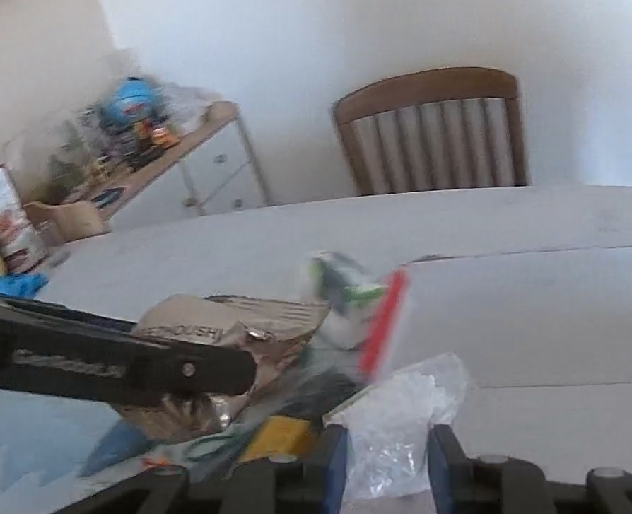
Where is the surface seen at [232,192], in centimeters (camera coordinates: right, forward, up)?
(-23.1, 142.7, 17.7)

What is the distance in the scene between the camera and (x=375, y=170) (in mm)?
1343

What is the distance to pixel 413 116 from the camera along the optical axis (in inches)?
48.99

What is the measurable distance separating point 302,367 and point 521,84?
1010 mm

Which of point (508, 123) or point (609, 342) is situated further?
point (508, 123)

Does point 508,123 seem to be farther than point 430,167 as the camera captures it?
No

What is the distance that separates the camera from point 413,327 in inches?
13.05

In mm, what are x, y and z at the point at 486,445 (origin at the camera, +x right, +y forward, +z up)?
(109, 314, -122)

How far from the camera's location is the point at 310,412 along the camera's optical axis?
1.221ft

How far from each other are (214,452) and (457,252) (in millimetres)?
310

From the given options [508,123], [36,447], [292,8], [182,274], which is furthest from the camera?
[292,8]

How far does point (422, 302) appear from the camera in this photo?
33.7cm

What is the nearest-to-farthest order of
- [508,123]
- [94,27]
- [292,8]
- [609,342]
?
[609,342]
[508,123]
[292,8]
[94,27]

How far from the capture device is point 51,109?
1.26 meters

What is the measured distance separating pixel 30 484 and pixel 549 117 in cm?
126.5

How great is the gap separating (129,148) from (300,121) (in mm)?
472

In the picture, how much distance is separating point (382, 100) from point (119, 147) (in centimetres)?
70.6

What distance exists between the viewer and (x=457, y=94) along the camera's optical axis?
114.9 cm

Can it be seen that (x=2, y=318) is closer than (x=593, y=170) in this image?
Yes

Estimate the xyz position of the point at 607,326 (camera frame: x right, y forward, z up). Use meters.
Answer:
(0.185, 0.296, -0.042)

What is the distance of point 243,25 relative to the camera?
52.07 inches

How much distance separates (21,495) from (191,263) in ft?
1.28

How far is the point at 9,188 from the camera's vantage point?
2.978ft
